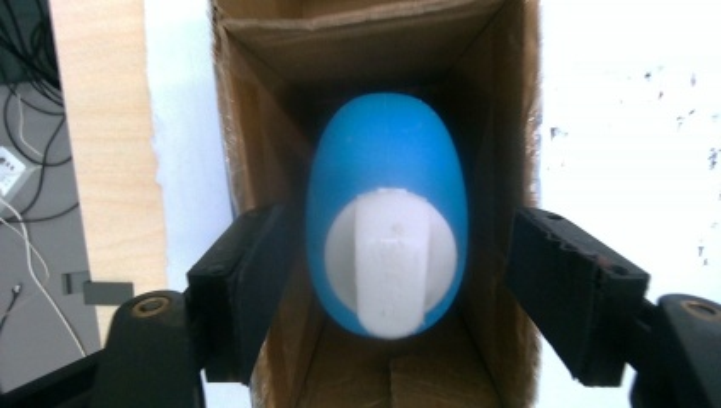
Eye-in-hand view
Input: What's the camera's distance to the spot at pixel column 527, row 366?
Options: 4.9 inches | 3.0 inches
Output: 4.9 inches
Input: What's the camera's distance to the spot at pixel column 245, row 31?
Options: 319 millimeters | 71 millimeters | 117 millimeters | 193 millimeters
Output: 117 millimeters
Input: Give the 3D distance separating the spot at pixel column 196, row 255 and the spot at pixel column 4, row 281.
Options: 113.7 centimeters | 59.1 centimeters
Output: 113.7 centimeters
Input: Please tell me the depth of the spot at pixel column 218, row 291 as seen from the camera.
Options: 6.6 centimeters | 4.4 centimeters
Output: 6.6 centimeters
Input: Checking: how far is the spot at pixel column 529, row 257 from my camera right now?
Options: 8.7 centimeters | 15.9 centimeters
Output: 8.7 centimeters
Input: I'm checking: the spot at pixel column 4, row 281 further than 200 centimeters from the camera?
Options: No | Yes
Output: No
